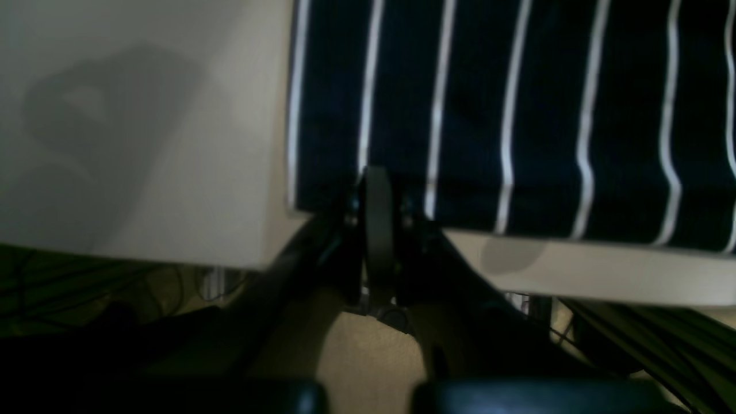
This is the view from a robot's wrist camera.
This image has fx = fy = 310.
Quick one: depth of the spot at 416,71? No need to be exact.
12 centimetres.
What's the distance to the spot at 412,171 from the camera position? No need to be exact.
12 centimetres.
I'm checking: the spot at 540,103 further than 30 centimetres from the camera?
No.
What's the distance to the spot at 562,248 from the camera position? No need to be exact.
12 centimetres.
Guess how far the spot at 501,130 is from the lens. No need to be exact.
12 centimetres.
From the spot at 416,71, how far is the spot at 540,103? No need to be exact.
5 centimetres.
